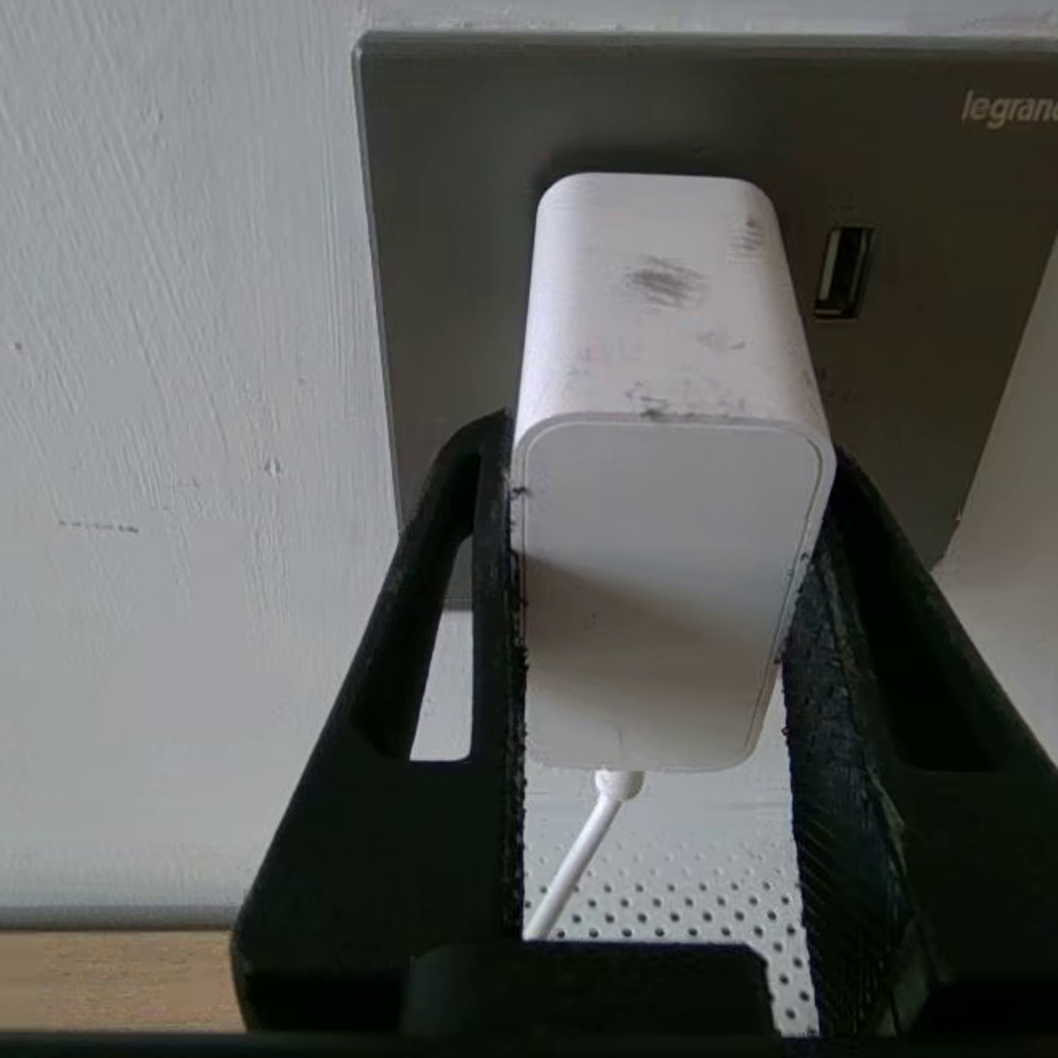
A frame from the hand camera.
Operator: How wide do my fingers need to spread to hold the white adapter, in millimeters? Just the number.
Robot: 29
Operator: Report the depth value at the dark-grey wall socket. I need it in millimeters. Just the number.
Robot: 130
Operator: Measure longest side of the white adapter. I need it in millimeters. Just the number.
Robot: 69
Operator: What's the range from the camera to the white adapter, in millimeters? Just the number.
Robot: 91
